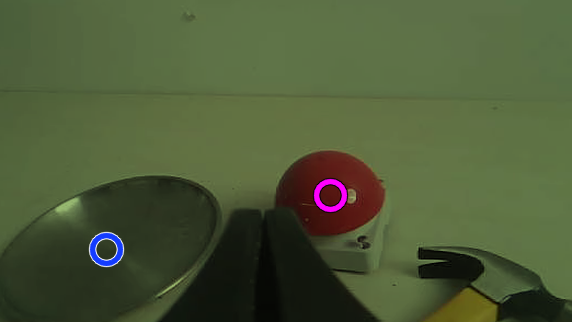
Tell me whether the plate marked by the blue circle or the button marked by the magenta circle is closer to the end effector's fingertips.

the button

